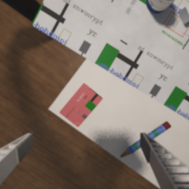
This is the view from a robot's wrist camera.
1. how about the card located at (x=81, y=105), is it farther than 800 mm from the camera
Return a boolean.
False
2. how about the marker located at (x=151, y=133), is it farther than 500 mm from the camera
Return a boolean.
False
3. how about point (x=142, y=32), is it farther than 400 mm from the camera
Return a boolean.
False
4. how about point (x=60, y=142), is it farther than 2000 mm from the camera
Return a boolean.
False
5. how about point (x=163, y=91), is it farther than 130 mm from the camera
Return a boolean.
True
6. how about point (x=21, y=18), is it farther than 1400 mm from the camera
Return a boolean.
False
